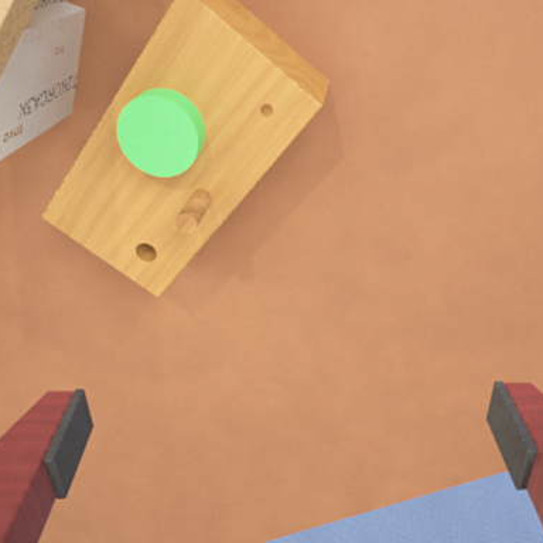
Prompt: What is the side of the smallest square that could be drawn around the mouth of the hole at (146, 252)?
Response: 1.2 cm

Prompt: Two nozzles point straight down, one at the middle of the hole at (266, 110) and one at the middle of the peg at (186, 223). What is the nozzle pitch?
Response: 5.8 cm

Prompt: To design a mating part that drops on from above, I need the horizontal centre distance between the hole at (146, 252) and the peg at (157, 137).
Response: 7.3 cm

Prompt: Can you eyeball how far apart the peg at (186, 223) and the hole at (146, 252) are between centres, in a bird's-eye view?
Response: 4.9 cm

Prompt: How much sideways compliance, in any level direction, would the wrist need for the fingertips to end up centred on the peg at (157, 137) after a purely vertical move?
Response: 8.5 cm

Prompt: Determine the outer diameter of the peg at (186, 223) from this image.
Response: 1.0 cm

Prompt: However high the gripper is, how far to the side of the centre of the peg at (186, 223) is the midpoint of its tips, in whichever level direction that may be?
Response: 8.5 cm

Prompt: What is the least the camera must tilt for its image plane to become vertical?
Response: 56 degrees

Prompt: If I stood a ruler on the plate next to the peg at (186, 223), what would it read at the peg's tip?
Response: 2.8 cm

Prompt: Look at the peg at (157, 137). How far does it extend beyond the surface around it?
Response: 1.3 cm

